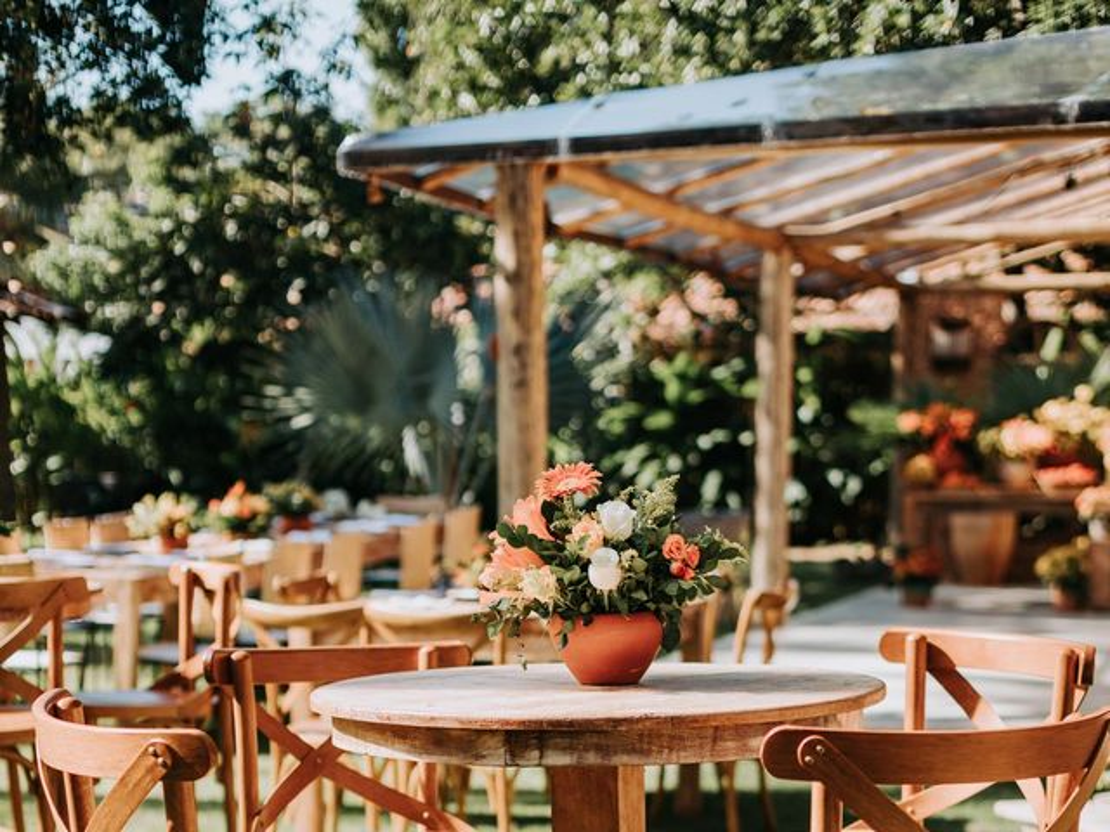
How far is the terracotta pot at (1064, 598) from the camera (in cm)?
1133.6
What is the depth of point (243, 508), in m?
8.156
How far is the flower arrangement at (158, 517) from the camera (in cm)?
785.5
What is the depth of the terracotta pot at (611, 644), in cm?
354.5
